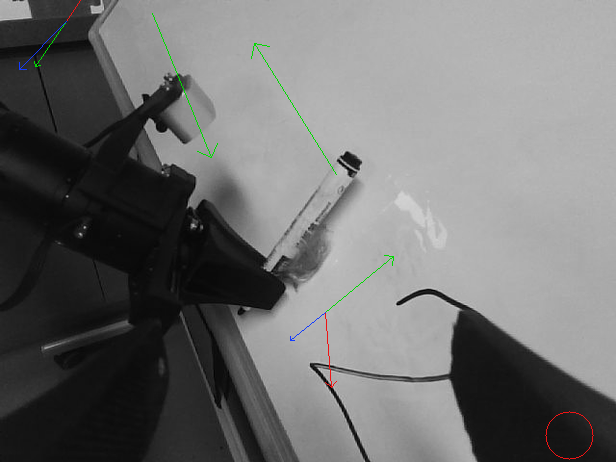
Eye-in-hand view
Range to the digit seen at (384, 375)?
269 mm
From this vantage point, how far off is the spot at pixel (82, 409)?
72 mm
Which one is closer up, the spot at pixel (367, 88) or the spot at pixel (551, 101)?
the spot at pixel (551, 101)
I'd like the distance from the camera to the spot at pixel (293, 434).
293 mm
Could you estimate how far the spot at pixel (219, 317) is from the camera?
359 mm
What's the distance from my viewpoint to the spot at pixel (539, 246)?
240 mm
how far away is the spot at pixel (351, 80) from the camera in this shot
351 mm
